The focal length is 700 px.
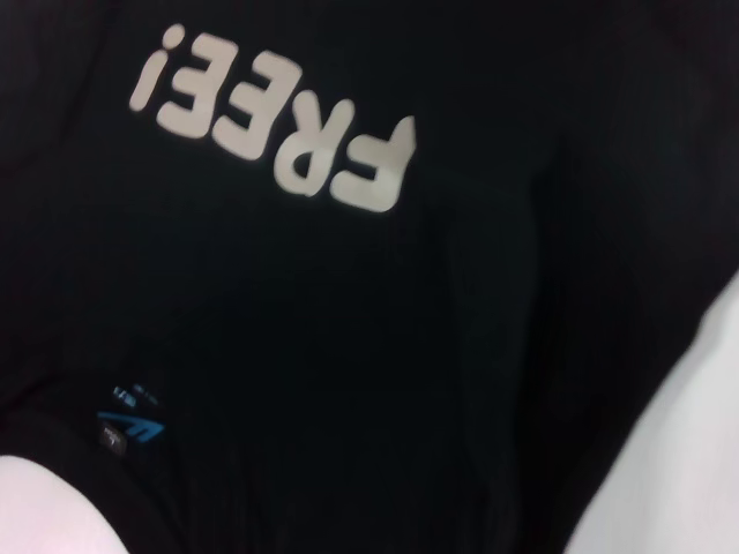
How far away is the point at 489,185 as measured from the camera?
0.303 m

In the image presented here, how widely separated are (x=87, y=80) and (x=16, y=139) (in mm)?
57

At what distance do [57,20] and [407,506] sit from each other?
36.1cm

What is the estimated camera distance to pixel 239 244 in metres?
0.345

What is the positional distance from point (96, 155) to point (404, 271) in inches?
7.99

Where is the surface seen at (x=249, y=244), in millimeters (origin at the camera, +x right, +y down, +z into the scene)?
(-62, -17, 342)

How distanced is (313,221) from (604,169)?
13.2cm

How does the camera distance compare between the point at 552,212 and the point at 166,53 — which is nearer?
the point at 552,212

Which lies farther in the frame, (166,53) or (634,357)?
(166,53)

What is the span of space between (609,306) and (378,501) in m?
0.119

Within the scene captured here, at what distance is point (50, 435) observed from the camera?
0.356 metres

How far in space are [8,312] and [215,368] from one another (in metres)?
0.142

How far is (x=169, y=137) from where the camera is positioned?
0.380m

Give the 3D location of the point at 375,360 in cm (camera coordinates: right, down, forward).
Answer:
(0.0, 3.5, 29.9)

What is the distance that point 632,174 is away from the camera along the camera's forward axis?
0.926 ft

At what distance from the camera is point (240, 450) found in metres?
0.312

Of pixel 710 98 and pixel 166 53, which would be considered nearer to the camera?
pixel 710 98

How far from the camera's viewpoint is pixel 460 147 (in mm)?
313

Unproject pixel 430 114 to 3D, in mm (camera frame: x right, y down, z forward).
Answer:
(25, -76, 323)

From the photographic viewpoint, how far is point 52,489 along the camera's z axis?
1.136 ft

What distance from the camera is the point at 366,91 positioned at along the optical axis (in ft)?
1.115
